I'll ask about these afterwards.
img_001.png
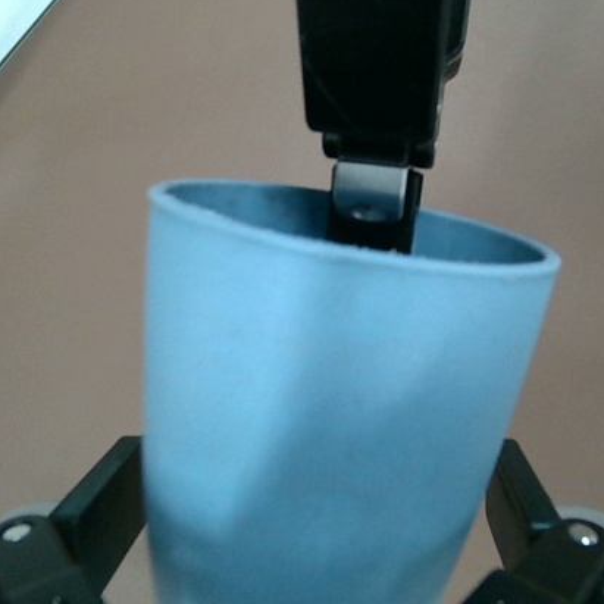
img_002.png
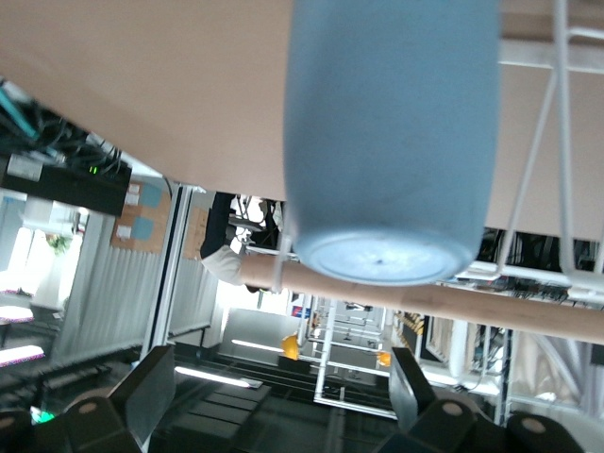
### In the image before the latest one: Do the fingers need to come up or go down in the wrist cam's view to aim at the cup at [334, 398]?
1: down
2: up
2

